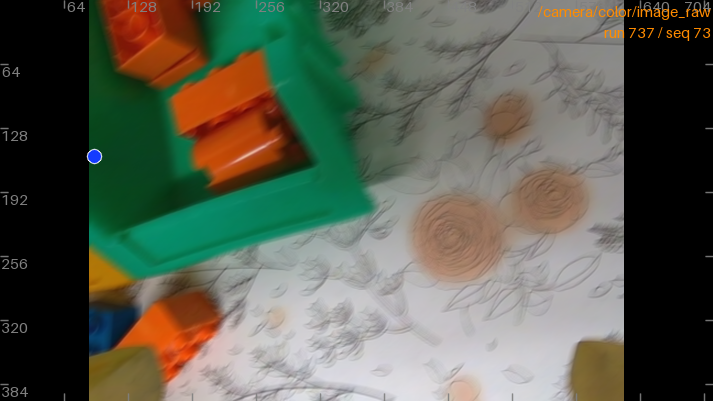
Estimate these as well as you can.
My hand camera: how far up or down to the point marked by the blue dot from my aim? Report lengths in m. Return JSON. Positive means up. {"up_m": 0.011}
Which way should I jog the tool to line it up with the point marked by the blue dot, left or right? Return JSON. {"estimate": "left"}
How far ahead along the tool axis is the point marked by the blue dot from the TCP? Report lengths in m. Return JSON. {"estimate_m": 0.106}
